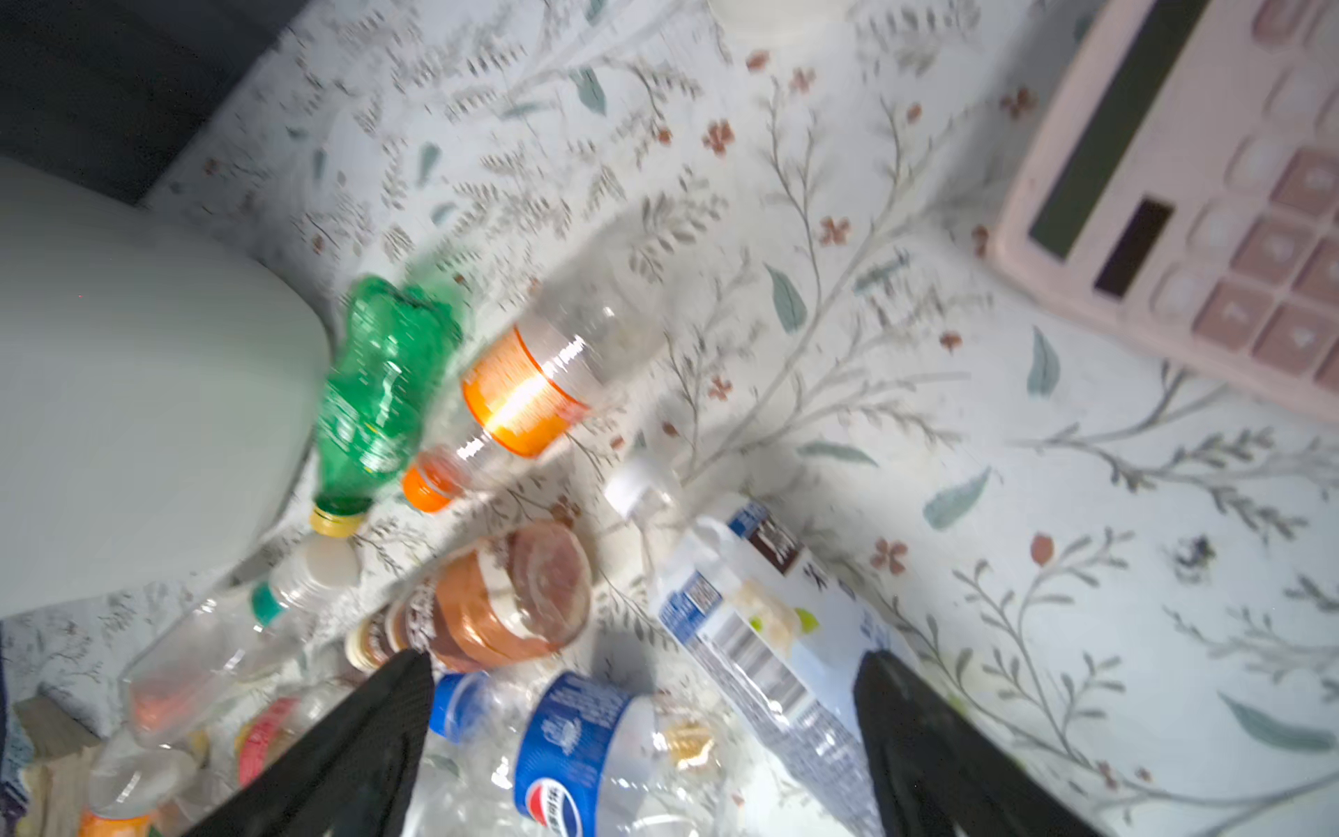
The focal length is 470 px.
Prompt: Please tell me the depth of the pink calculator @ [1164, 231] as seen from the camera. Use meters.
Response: 0.158 meters

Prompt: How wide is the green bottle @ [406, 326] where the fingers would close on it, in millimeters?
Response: 63 millimeters

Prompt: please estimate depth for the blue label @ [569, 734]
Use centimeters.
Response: 20.0 centimeters

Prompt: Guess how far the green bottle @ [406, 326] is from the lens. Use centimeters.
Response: 27.1 centimeters

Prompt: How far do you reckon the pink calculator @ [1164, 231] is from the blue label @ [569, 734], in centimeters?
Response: 28.2 centimeters

